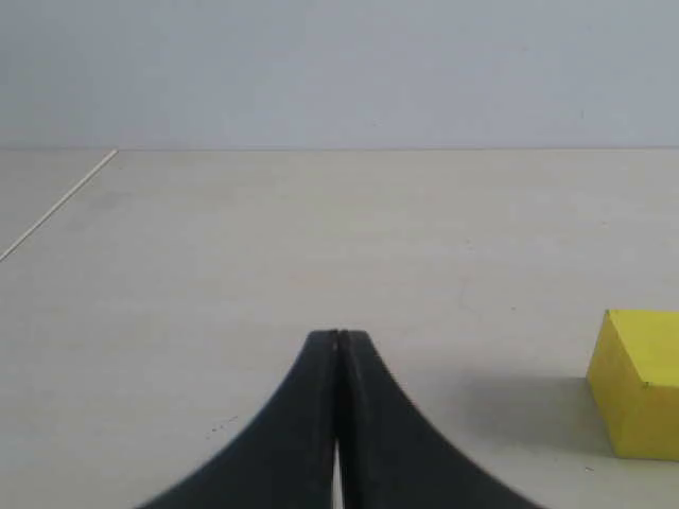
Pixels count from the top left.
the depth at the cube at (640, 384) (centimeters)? 27.1 centimeters.
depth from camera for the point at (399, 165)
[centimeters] 63.2 centimeters.
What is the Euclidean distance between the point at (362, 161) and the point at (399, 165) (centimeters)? 4.7 centimeters.
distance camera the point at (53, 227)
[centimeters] 54.6 centimeters.
